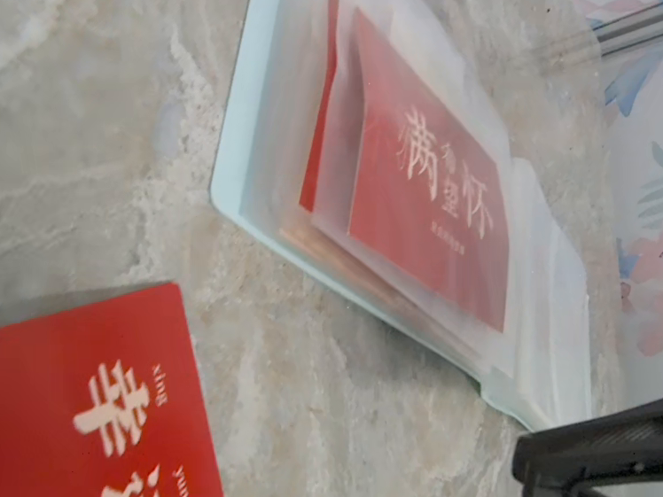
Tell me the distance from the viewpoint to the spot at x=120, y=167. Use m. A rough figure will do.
Approx. 0.16 m.
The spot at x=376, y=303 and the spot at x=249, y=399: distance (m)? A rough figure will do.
Approx. 0.08 m.
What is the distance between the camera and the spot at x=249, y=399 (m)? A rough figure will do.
Approx. 0.19 m.
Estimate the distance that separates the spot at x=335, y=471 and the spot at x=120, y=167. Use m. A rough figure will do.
Approx. 0.13 m.
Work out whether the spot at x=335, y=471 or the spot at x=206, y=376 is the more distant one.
The spot at x=335, y=471.
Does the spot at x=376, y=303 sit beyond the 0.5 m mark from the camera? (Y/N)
N.
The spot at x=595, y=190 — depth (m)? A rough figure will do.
Approx. 0.68 m.
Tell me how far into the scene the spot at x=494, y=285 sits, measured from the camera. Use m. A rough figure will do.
Approx. 0.31 m.
